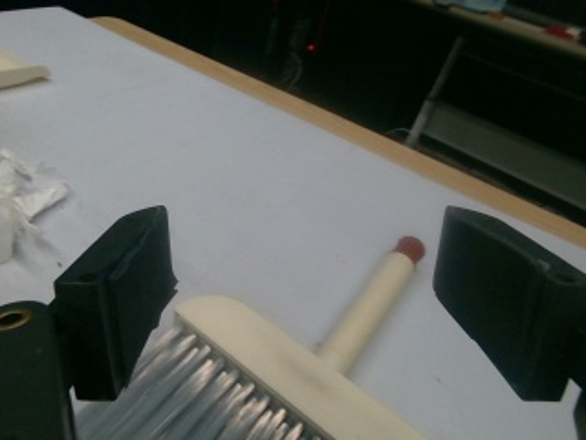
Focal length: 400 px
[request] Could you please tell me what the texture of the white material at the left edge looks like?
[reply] Crumpled and wrinkled.
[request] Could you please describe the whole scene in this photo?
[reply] A cream-coloured brush with greyish bristles and a reddish tip on its handle lies on a pale, white-covered table with a wooden edge. Two dark gripper fingers reach in from the left and right, and some crumpled white material sits at the left side. The background beyond the table is dark, with a small red light and some shelving or furniture.
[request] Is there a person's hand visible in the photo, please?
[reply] No, there isn't.
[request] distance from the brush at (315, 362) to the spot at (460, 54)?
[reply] 155.0 cm
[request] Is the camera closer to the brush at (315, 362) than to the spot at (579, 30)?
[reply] yep
